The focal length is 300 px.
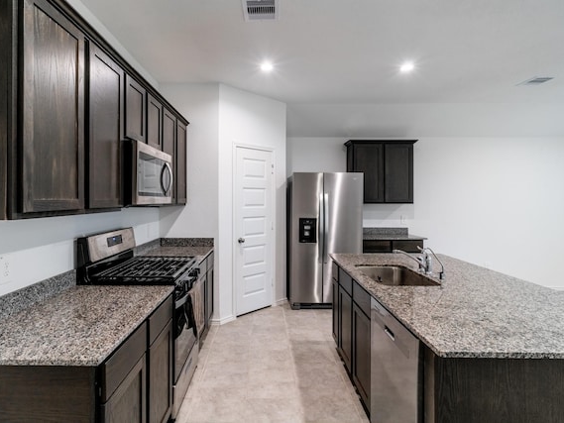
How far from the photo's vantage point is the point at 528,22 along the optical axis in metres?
2.36

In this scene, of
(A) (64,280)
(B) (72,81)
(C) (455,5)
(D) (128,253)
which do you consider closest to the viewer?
(B) (72,81)

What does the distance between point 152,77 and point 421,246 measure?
4.31m

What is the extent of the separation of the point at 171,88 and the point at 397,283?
10.4ft

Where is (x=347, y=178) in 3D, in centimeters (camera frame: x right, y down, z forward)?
(88, -44, 417)

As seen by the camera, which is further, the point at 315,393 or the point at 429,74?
the point at 429,74

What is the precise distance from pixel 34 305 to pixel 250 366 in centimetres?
173

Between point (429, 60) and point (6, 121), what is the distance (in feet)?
10.8

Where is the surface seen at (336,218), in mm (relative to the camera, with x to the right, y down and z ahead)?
(732, 94, 4150)

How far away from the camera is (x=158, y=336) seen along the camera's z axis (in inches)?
63.9

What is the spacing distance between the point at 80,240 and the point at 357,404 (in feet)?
7.28

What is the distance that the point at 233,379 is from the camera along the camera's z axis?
2.43m

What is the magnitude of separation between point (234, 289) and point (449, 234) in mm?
3831

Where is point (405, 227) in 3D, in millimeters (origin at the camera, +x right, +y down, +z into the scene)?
(2098, 270, 5250)

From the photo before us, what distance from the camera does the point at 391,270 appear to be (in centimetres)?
251

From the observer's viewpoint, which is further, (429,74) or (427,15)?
(429,74)

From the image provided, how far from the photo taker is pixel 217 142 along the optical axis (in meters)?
3.50

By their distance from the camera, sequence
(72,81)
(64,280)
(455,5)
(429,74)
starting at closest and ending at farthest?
(72,81)
(64,280)
(455,5)
(429,74)

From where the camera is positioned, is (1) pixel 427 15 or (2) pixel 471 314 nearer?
(2) pixel 471 314

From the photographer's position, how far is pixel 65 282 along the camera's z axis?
1810 mm

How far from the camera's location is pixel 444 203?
5.27m

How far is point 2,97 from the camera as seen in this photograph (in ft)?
3.51

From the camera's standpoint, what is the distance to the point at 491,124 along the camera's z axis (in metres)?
4.89
